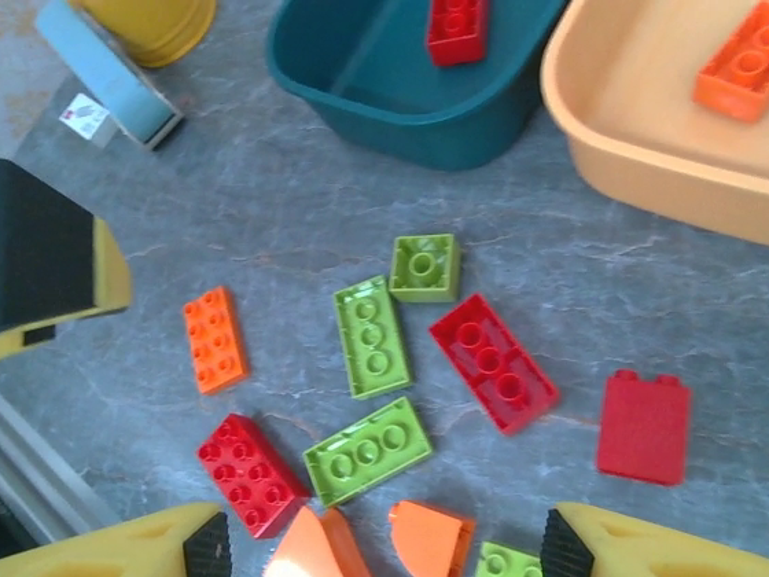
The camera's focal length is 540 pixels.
Compute the depth of the orange tub at (x=622, y=62) in camera coordinates.
A. 16.3 cm B. 29.5 cm
B
If you measured straight from the orange tub at (x=622, y=62) to the small orange plastic brick at (x=764, y=55) with a ruler, what would you get?
A. 6.8 cm B. 3.2 cm
A
Give me the longest visible dimension of the lime green lego at (x=372, y=449).
A. 9.1 cm B. 3.1 cm C. 6.3 cm D. 4.4 cm
C
